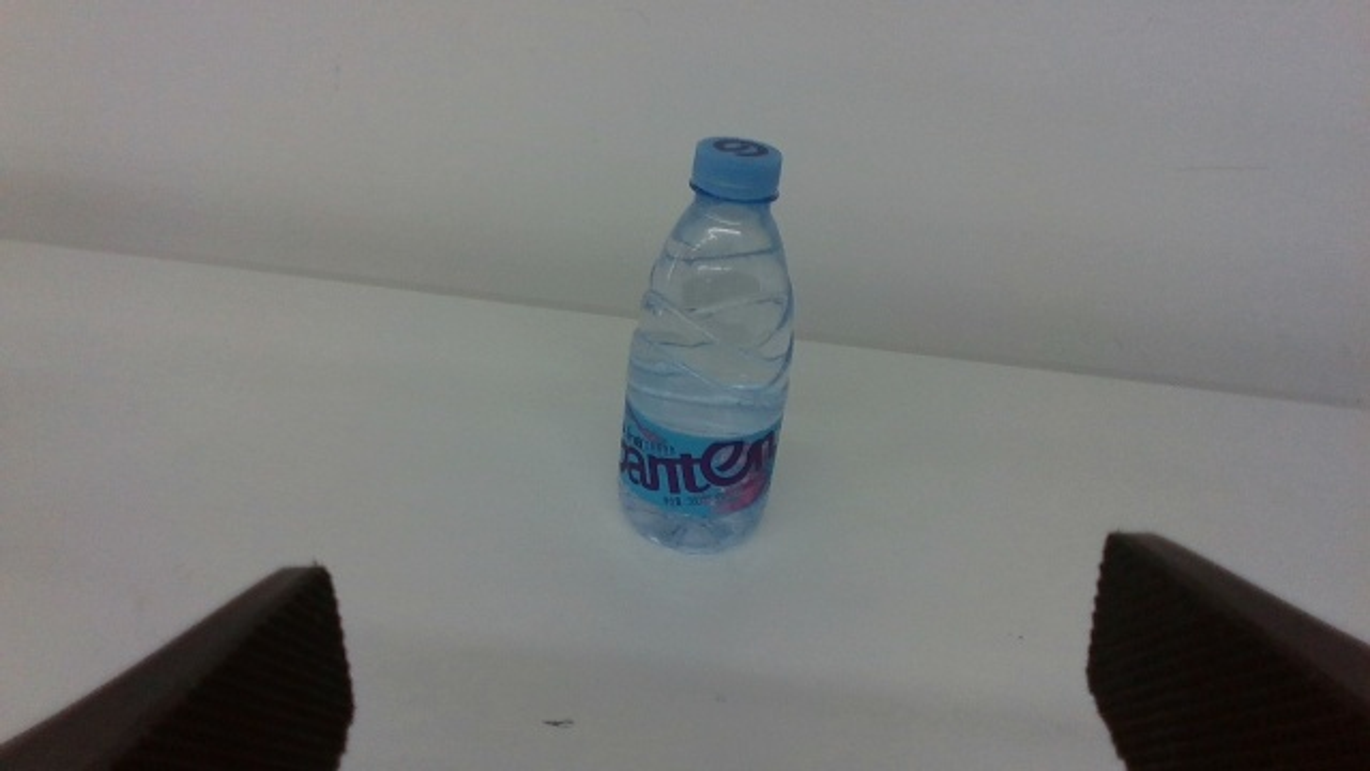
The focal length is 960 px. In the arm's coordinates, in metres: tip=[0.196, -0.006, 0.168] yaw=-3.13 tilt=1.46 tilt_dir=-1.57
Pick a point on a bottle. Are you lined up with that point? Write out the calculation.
Bottle: at (711, 350)
Spot straight below the gripper: below the picture
Offset right in the picture: about 0.012 m
Offset up in the picture: about 0.224 m
Picture right, in the arm's axes = (cos(yaw), sin(yaw)) = (cos(-3.13), sin(-3.13)) = (-1.000, -0.012)
Picture up, in the arm's axes = (-sin(yaw), cos(yaw)) = (0.012, -1.000)
Move = offset right * picture right + offset up * picture up = 0.012 * (-1.000, -0.012) + 0.224 * (0.012, -1.000) = (-0.009, -0.224) m
New position = tip + move = (0.196, -0.006) + (-0.009, -0.224) = (0.187, -0.230) m
Length of the move = sqrt((-0.009)^2 + (-0.224)^2) = 0.224 m
Lined up (within 0.02 m)? 0.224 >= 0.02, so no
